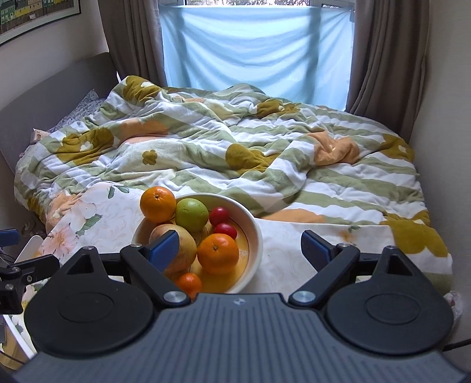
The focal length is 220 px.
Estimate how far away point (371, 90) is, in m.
1.006
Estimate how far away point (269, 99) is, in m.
1.135
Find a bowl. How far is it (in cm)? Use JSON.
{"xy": [255, 236], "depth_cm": 31.3}
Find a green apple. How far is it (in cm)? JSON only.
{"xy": [192, 214], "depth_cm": 32.4}
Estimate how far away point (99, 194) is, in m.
0.427
